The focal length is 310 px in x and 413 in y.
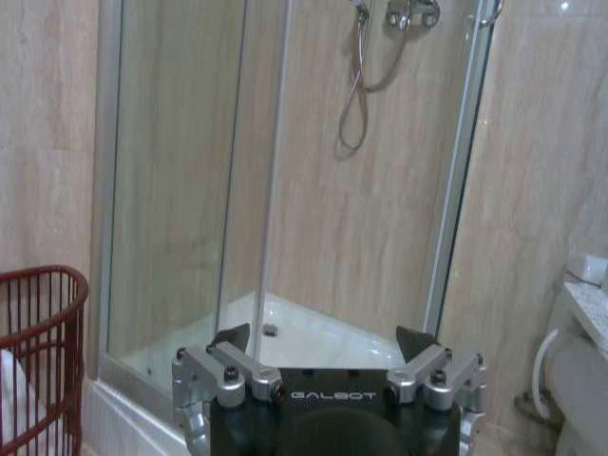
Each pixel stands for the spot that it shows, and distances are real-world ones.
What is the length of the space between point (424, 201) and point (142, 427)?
3.639 ft

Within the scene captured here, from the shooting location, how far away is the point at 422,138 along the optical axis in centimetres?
125.6

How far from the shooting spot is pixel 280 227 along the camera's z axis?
1.482m

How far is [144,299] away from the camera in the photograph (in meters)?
0.849

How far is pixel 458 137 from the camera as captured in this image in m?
0.837

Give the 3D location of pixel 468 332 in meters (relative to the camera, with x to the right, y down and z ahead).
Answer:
(0.636, 0.307, 1.225)

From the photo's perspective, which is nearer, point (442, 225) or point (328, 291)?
point (442, 225)

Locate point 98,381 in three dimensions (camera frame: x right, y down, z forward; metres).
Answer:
(-0.560, 0.305, 0.820)

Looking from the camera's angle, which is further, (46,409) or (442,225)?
(442,225)

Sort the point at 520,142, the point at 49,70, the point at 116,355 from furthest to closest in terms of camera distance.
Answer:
the point at 520,142 > the point at 116,355 > the point at 49,70

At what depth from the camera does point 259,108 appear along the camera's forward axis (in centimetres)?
67.4

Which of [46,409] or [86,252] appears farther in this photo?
[86,252]

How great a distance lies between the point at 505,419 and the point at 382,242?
690 millimetres

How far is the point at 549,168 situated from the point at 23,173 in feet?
5.046

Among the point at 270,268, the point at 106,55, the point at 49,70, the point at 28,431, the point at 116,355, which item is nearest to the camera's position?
the point at 28,431

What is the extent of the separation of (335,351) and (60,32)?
1137mm

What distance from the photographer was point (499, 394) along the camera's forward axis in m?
1.194

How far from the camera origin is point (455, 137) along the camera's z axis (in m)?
0.826

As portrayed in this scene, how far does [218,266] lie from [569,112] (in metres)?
1.241

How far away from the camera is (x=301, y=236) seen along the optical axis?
57.27 inches

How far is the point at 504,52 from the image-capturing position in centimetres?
115.0

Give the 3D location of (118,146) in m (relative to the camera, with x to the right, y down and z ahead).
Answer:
(-0.492, -0.159, 0.798)

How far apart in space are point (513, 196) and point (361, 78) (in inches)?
27.21
